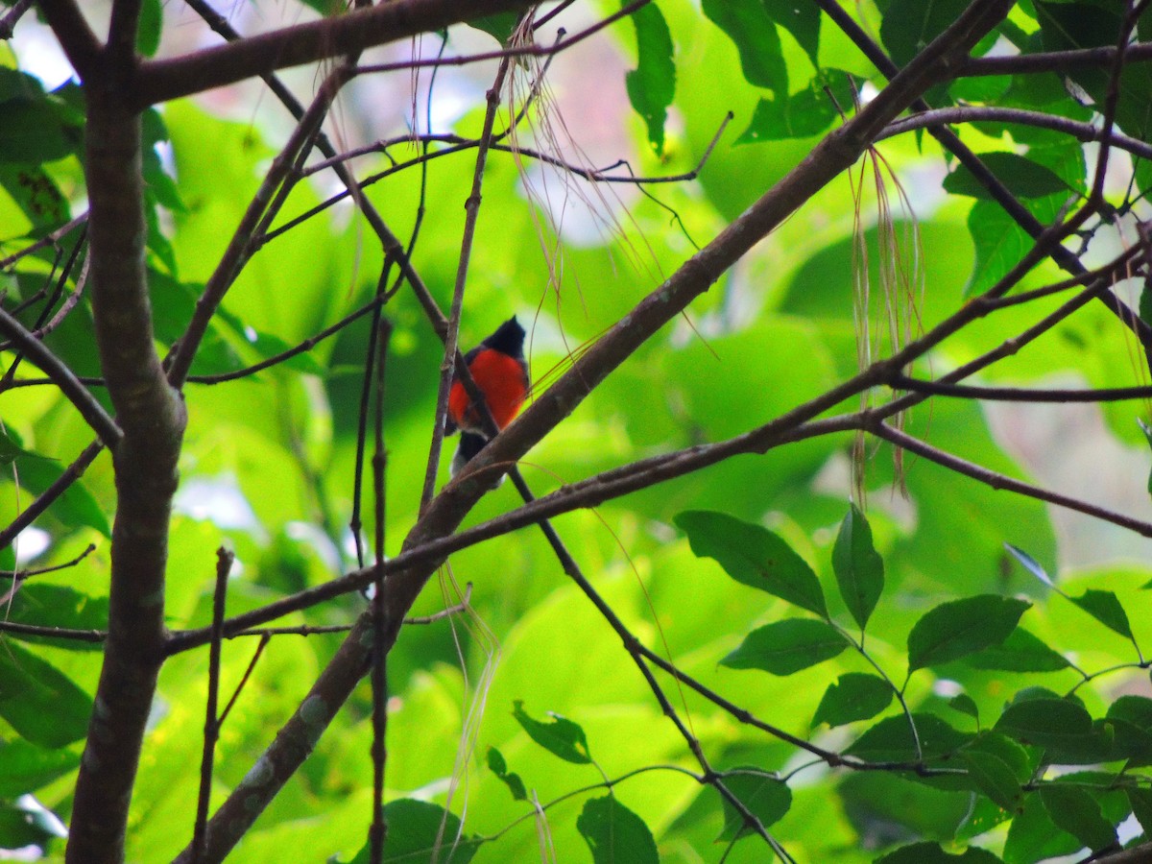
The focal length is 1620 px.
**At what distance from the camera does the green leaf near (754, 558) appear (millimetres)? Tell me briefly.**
The z-distance from the camera to the green leaf near (754, 558) is 741 millimetres.

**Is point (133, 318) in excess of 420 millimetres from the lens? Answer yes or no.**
yes

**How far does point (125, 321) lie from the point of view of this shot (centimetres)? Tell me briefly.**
Point (125, 321) sits 65.0 centimetres from the camera.

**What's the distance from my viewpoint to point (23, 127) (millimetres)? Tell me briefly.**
Point (23, 127) sits 797 millimetres from the camera.

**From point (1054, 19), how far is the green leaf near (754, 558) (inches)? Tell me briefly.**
The distance separating point (1054, 19) and the green leaf near (754, 558) is roughly 11.2 inches.

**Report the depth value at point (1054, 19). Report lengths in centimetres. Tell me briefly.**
Measured from the camera, point (1054, 19) is 74.4 centimetres away.

